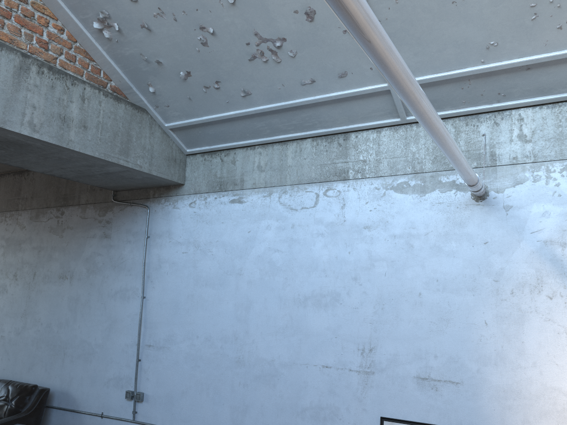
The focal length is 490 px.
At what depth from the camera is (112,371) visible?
5711 mm

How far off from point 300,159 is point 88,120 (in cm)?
203

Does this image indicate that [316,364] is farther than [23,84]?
Yes

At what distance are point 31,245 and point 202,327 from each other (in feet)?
10.4

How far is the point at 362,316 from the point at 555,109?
7.61ft

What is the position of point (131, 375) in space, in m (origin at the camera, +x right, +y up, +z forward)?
(-1.72, -1.85, 5.56)

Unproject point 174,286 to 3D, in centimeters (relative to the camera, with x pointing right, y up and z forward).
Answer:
(-121, -83, 546)

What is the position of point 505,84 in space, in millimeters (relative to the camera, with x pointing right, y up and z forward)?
(1754, 1009, 3883)

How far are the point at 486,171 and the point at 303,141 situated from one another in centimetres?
177

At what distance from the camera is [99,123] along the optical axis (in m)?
4.59

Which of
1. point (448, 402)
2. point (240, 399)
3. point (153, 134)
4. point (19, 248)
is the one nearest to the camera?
point (448, 402)

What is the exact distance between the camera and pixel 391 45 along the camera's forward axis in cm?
172

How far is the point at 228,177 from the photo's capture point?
5336 millimetres

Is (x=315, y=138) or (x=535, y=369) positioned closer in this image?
(x=535, y=369)

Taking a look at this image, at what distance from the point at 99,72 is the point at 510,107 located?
3.75 m

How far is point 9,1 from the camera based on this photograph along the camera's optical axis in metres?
3.99

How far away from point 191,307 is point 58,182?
2.90 metres

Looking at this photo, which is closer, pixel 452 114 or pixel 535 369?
pixel 535 369

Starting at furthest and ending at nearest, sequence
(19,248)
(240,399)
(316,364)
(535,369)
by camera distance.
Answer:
(19,248) → (240,399) → (316,364) → (535,369)

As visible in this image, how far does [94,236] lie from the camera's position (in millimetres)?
6213

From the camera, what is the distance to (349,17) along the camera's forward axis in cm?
148

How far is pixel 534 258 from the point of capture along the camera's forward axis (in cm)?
379

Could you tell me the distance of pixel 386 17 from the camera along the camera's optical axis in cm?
364
